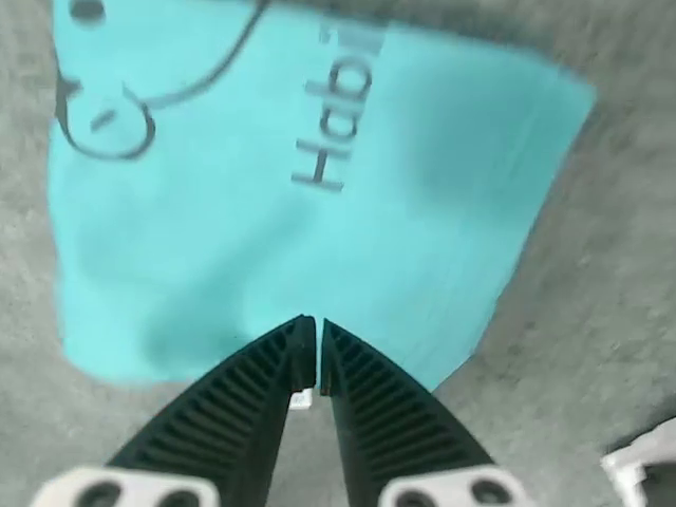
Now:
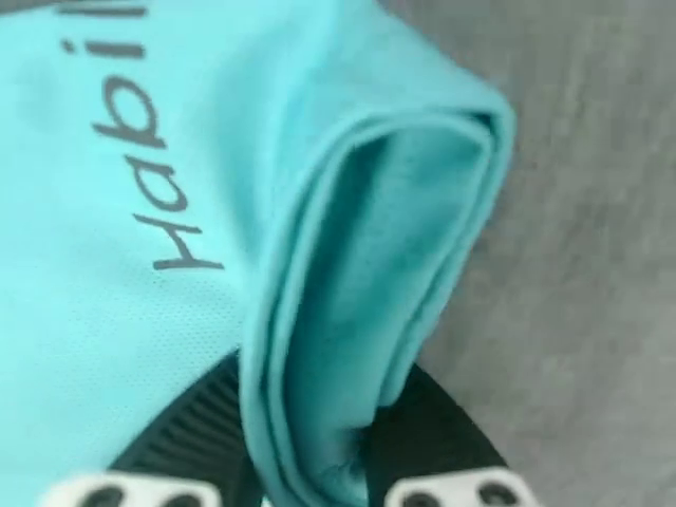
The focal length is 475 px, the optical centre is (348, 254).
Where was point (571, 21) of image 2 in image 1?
out of view
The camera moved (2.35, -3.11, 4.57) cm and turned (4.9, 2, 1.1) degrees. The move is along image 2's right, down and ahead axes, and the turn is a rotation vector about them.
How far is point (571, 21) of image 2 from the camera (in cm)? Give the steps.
Match in image 1: out of view, so can't triangulate
Depth ≈ 11.6 cm
